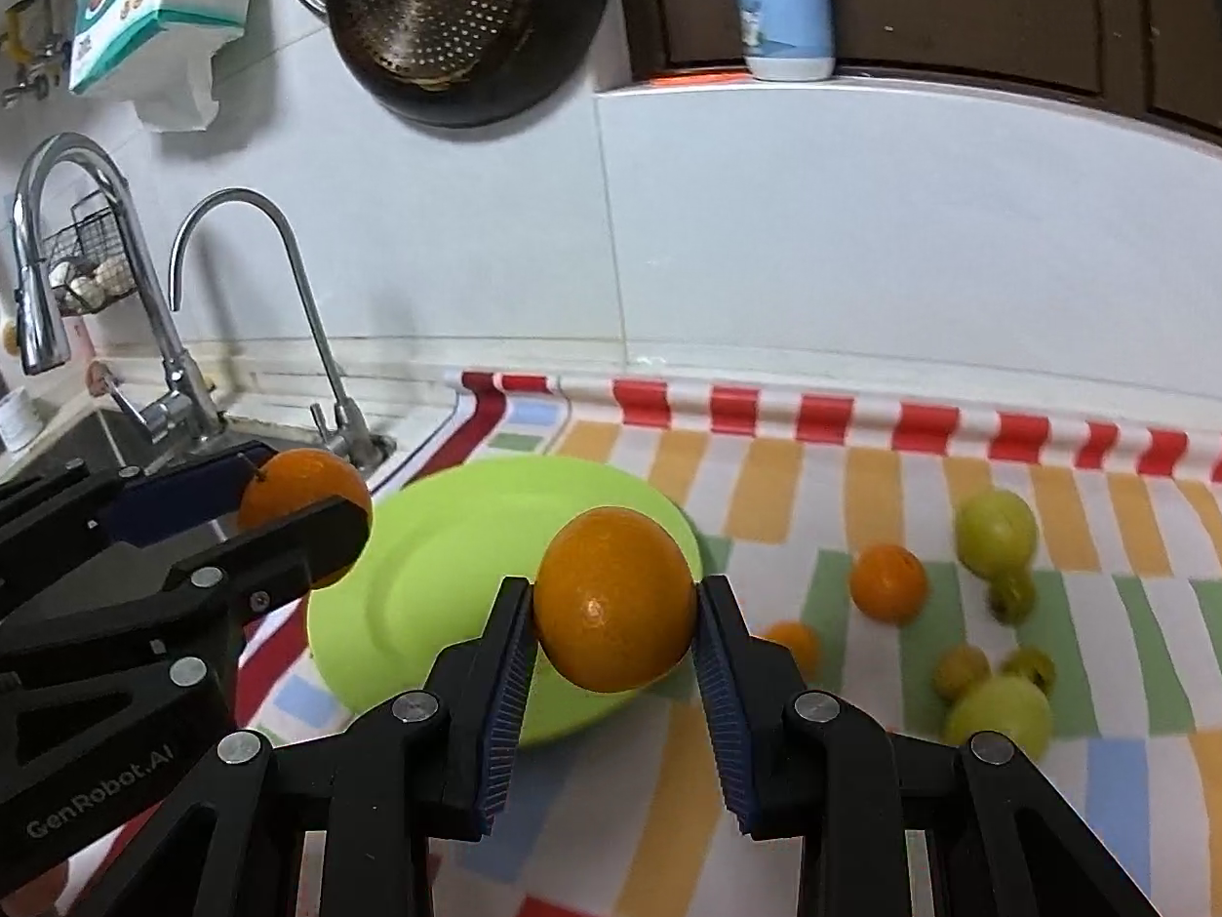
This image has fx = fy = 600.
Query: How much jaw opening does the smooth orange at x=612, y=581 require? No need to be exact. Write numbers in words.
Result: Three centimetres
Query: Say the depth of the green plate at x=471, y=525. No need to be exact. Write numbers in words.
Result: Thirty-seven centimetres
